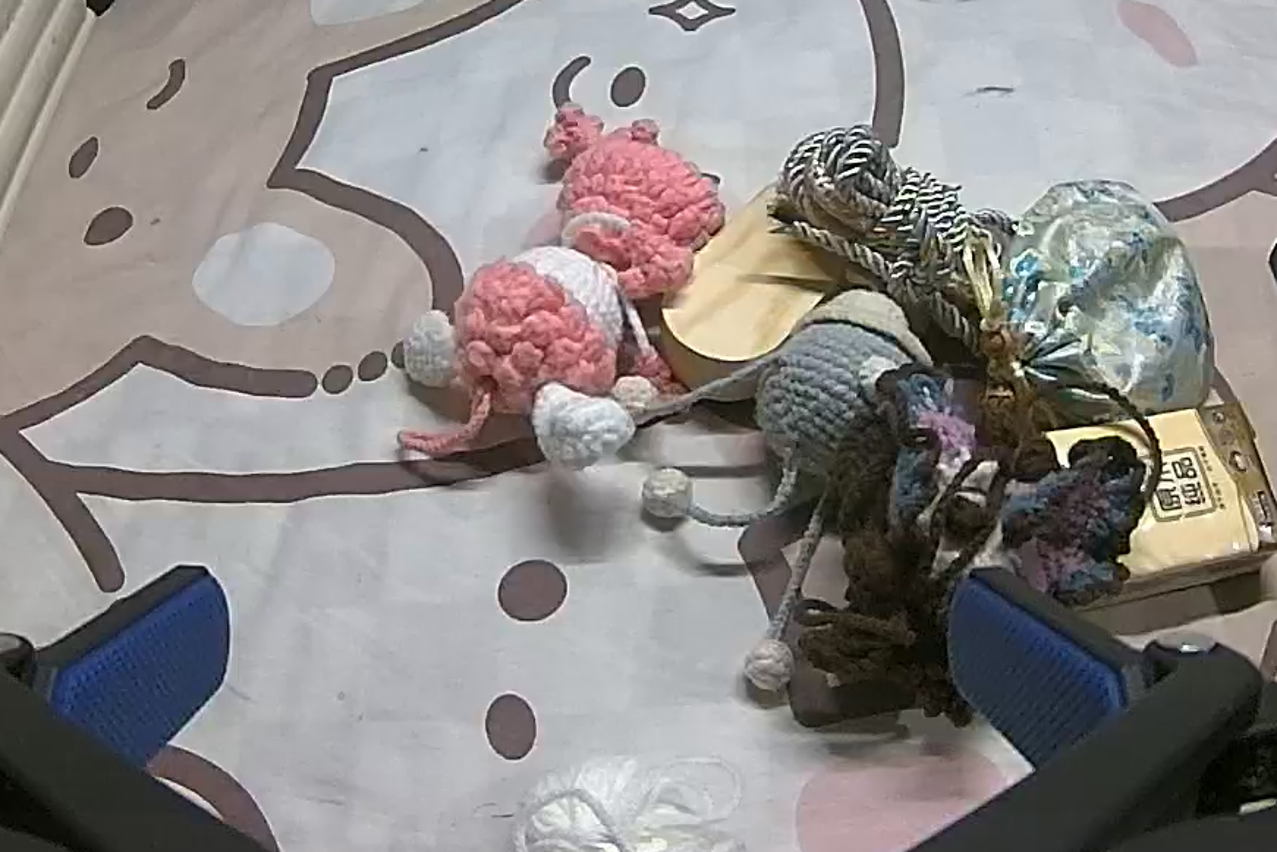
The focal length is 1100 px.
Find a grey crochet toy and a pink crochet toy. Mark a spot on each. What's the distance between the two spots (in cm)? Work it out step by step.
Grey crochet toy: pixel (814, 387), depth ≈ 31.5 cm
Pink crochet toy: pixel (537, 335), depth ≈ 33.5 cm
Gap in the image plane ≈ 8.3 cm
Depth gap = 33.5 - 31.5 = 2.0 cm
Distance = √(gap in the image plane² + depth gap²) = √(8.3² + 2.0²) = 8.5 cm
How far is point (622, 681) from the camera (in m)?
0.32
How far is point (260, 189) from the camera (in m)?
0.45
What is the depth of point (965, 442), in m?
0.28
